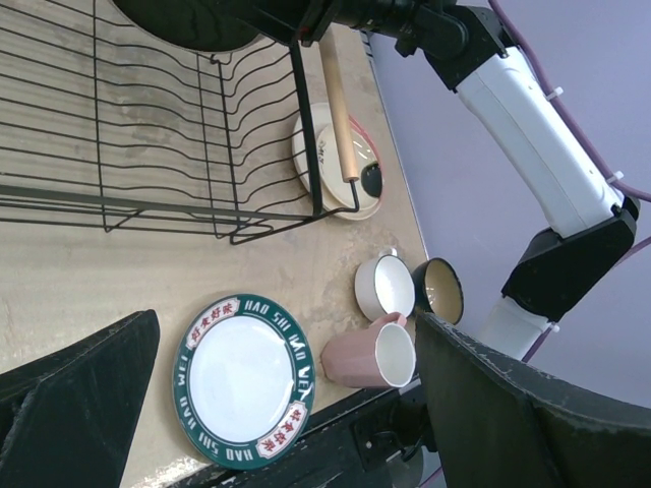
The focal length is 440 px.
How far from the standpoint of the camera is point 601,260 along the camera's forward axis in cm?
42.1

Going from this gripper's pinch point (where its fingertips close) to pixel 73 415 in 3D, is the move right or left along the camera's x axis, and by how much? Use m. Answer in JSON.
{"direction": "left", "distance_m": 0.040}

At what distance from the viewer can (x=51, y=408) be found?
8.2 centimetres

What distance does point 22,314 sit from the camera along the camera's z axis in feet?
1.28

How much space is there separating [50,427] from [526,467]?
8.8cm

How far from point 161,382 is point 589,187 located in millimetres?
467

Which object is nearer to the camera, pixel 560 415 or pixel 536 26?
pixel 560 415

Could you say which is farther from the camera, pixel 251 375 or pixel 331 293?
pixel 331 293

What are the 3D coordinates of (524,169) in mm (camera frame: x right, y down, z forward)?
(191, -72, 429)

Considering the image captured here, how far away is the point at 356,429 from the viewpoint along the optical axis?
62.9cm

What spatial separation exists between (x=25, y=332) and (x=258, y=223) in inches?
12.08

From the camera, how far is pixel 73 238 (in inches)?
17.31

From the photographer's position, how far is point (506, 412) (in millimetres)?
82

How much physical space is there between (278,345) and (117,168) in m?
0.29

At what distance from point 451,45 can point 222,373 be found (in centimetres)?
42.4

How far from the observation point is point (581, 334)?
0.77 meters

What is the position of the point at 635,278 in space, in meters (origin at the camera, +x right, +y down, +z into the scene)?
(0.494, 0.055, 0.716)

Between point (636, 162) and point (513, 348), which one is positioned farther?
point (636, 162)

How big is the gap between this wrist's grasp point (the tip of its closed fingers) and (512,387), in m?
0.08

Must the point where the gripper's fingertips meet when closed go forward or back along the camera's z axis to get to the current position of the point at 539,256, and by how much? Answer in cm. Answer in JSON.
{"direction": "forward", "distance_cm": 29.3}

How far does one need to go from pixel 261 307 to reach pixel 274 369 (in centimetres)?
8.1

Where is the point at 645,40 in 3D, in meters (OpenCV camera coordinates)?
(0.489, -0.312, 0.689)

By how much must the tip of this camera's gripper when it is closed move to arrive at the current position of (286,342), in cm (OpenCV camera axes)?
(-3.9, 10.5, 43.4)

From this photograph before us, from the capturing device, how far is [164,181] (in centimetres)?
52.9

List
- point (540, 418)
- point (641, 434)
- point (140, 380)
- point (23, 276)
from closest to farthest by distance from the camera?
point (641, 434), point (540, 418), point (140, 380), point (23, 276)

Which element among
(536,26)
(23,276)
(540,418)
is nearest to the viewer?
(540,418)

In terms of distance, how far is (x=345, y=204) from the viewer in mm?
711
